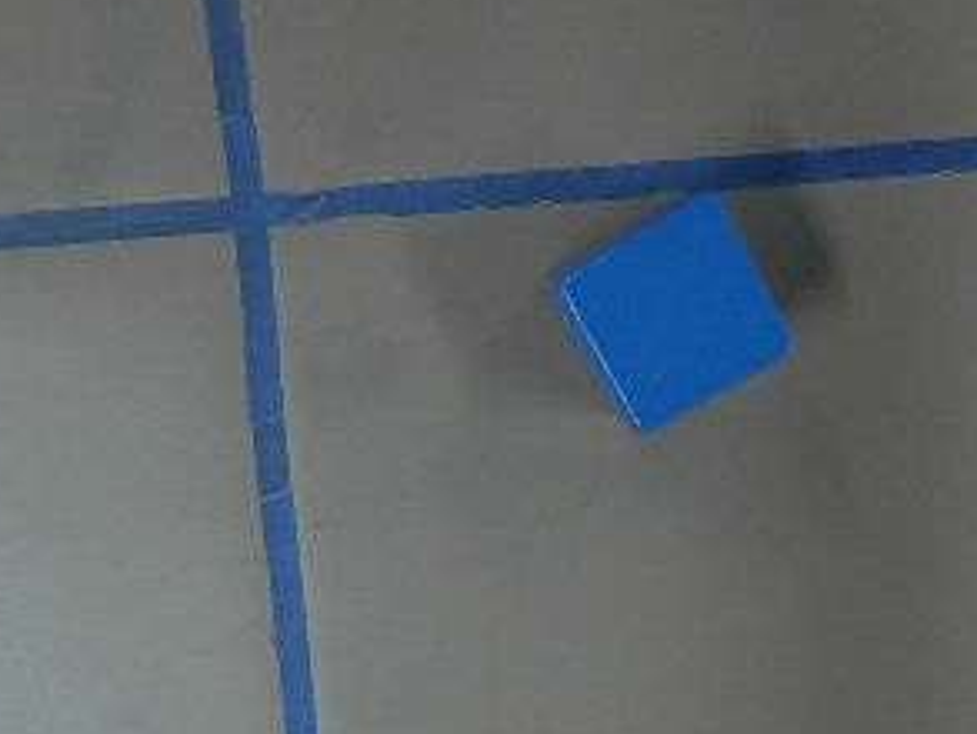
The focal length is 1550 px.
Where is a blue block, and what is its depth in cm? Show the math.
Location: (675, 318)
Opposite edges: (595, 360), (754, 269)
Size in pixels = sqrt((754 - 595)^2 + (360 - 269)^2) = 183 px
Physical size: about 4.9 cm
Distance = focal length * physical size / size in pixels = 1550 * 4.9 / 183 = 41.5 cm
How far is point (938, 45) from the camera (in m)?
0.458
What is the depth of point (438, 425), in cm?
47.3
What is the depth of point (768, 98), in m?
0.459
